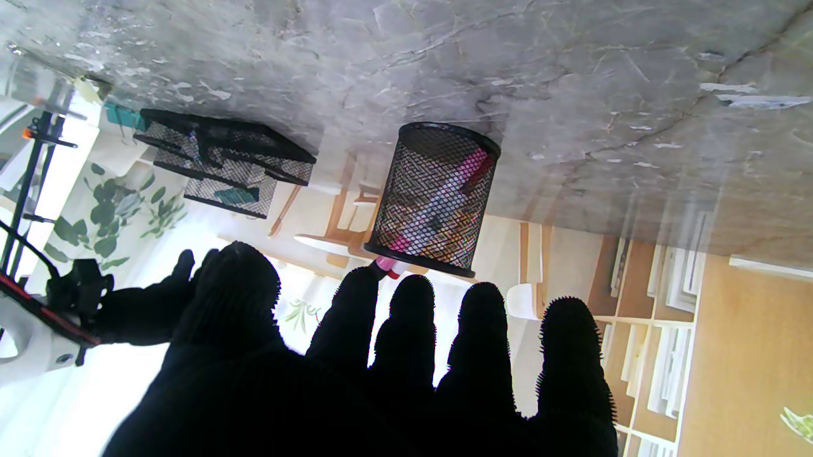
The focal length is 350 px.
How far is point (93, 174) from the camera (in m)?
0.99
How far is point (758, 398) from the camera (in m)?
0.35
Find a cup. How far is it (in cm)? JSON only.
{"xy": [434, 197], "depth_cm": 25.4}
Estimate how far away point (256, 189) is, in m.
0.44
